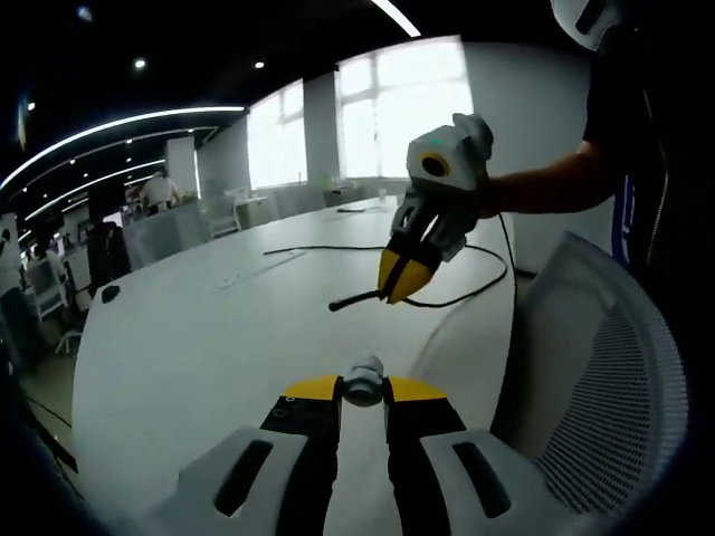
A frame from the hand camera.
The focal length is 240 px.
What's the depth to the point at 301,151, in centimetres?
about 334.9 cm
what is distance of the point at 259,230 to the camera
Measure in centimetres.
about 108.1 cm
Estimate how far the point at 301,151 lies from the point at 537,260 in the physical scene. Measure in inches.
about 141.4 in
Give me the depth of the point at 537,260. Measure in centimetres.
about 192.9 cm
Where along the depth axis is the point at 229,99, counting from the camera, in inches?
about 132.2 in
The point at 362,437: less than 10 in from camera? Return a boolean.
true
